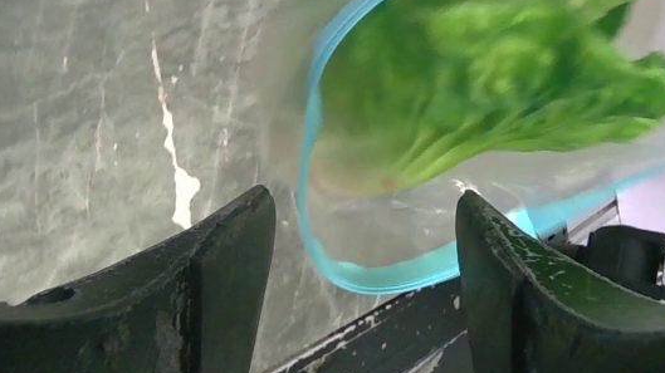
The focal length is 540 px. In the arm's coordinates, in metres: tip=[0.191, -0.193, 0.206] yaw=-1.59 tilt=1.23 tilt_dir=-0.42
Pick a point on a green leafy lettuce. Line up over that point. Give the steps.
Green leafy lettuce: at (482, 67)
Spot straight below the gripper: (92, 200)
Gap right in the picture ≈ 0.027 m
Gap up in the picture ≈ 0.039 m
Picture right, in the arm's axes = (cos(yaw), sin(yaw)) = (cos(-1.59), sin(-1.59)) = (-0.019, -1.000)
Picture up, in the arm's axes = (-sin(yaw), cos(yaw)) = (1.000, -0.019)
Move = gap right · picture right + gap up · picture up = 0.027 · (-0.019, -1.000) + 0.039 · (1.000, -0.019) = (0.038, -0.028) m
New position = tip + move = (0.191, -0.193) + (0.038, -0.028) = (0.229, -0.221) m
Length of the move = √(0.038² + (-0.028)²) = 0.047 m
Lined up already (within 0.02 m)? 0.047 ≥ 0.02, so no
